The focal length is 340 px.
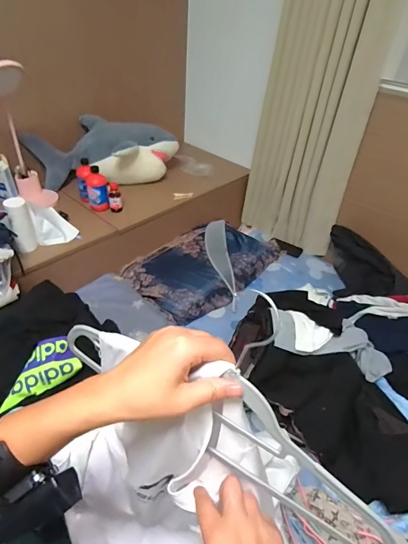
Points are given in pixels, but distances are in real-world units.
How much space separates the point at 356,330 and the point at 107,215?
3.150 feet

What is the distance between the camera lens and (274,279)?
139.5 cm

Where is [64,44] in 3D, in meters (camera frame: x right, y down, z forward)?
(-0.481, -0.787, 1.188)

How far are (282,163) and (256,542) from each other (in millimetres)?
1346

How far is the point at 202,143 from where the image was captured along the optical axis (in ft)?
6.112

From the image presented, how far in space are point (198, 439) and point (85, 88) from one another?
1379mm

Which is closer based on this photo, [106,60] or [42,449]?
[42,449]

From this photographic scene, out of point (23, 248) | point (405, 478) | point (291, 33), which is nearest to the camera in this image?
point (405, 478)

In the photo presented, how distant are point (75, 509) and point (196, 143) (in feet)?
5.582

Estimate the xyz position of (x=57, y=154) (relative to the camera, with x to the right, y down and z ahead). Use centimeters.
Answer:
(-57.3, -45.6, 134.0)

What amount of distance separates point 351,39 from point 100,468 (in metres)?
1.347

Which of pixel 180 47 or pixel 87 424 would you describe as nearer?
pixel 87 424

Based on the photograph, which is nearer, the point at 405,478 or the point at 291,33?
the point at 405,478

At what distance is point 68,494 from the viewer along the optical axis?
0.949 ft

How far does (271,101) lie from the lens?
1.332m

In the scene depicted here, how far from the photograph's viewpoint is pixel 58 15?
1.140m

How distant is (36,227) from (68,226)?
9.6cm

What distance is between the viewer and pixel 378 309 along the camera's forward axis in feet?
3.620

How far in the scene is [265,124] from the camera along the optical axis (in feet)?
4.581

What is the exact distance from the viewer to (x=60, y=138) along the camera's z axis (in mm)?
1333

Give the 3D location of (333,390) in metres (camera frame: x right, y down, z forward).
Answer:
(0.339, 0.311, 0.902)

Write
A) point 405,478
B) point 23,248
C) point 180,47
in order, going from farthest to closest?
point 180,47 > point 23,248 > point 405,478

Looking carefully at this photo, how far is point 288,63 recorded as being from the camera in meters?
1.243
